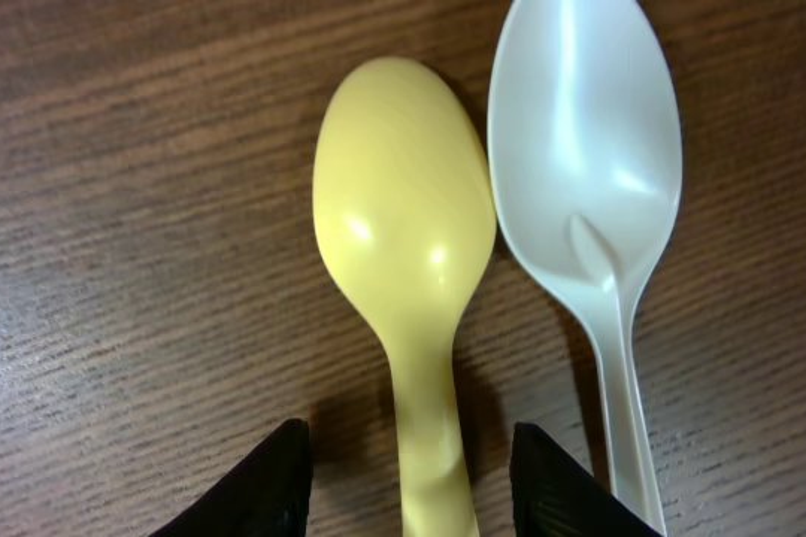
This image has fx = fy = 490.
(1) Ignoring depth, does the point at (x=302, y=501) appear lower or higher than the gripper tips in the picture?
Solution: Lower.
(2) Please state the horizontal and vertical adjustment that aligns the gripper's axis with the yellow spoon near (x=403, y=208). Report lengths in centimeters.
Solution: 0.1 cm left and 4.4 cm up.
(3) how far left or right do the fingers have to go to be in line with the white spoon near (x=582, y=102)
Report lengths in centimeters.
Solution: 3.3 cm right.
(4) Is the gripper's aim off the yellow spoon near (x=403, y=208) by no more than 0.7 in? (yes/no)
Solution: No.
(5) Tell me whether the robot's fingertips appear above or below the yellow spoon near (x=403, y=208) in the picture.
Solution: Below.
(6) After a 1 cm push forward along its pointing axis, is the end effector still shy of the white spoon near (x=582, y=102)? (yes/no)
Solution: Yes.
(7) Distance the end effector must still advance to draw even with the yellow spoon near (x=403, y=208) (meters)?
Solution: 0.013 m.
